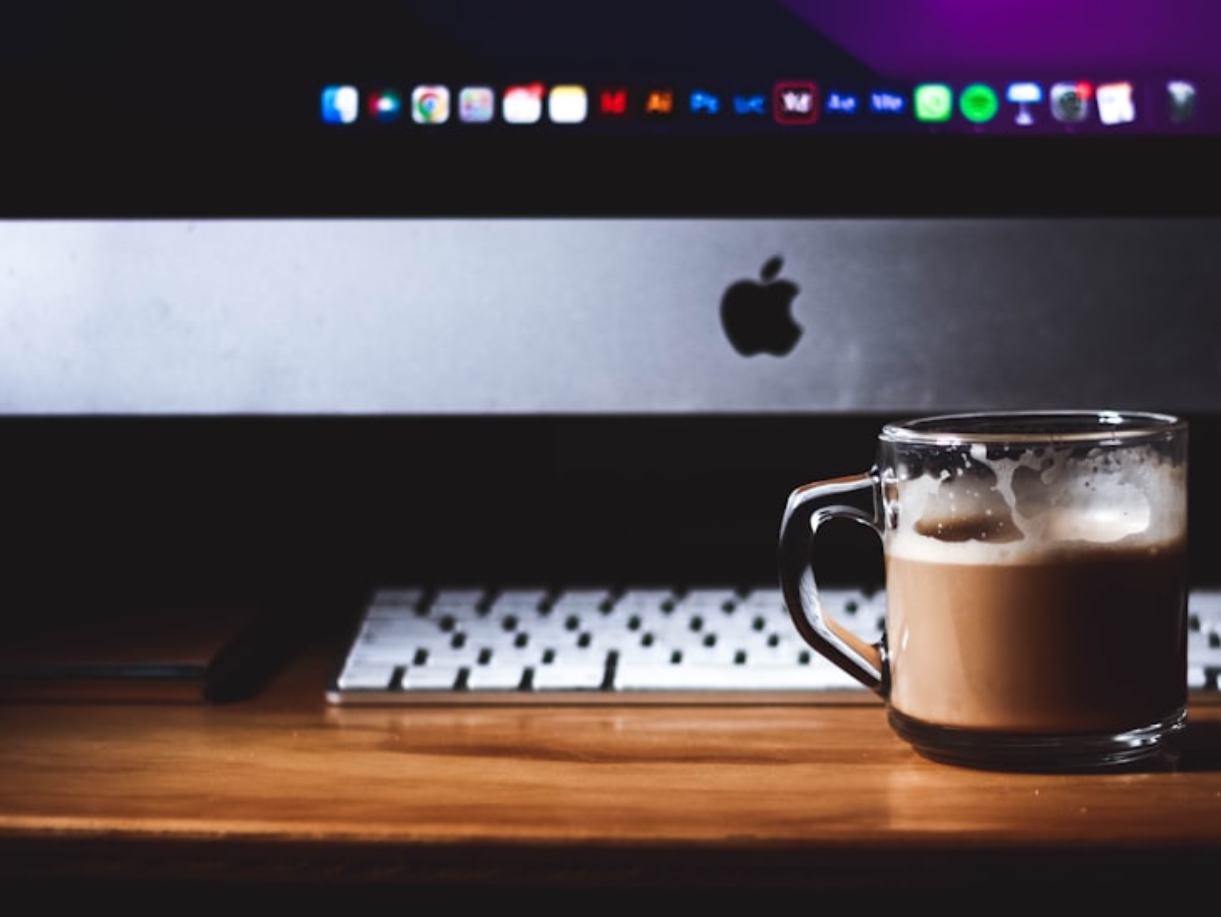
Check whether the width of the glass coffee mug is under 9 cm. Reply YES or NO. NO.
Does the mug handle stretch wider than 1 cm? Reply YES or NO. YES.
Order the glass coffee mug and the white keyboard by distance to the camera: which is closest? glass coffee mug
